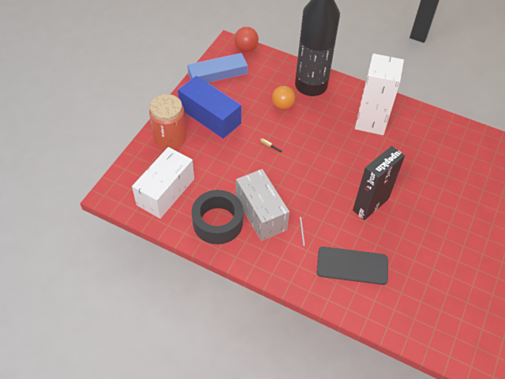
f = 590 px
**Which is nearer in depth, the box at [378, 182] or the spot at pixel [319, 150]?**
the box at [378, 182]

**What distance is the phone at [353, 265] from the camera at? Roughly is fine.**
1.3m

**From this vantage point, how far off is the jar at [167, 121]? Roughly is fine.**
1.4m

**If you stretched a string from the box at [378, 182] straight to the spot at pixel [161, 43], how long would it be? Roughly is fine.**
2.1m

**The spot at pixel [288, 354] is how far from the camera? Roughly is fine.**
2.1m

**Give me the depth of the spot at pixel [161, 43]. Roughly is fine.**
3.0m

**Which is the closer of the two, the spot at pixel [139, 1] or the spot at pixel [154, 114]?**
the spot at pixel [154, 114]

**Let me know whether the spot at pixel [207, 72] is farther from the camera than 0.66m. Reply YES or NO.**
YES

